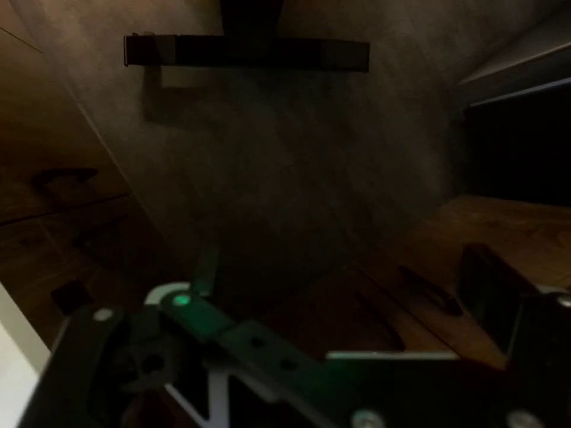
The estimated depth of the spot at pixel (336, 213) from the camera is 49.9 inches.
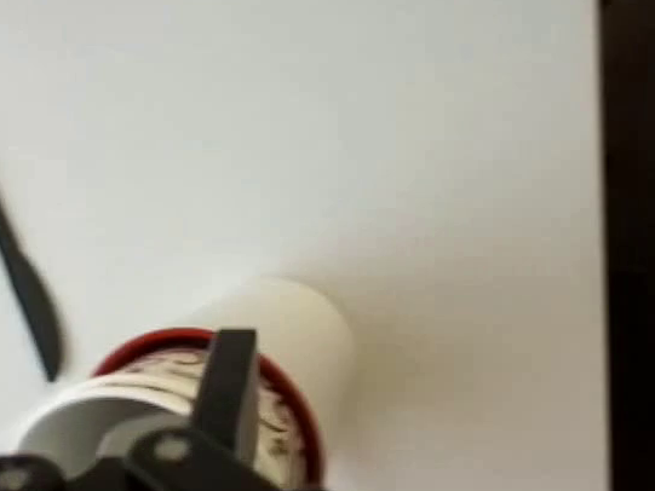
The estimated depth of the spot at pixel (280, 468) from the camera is 10.5 inches.
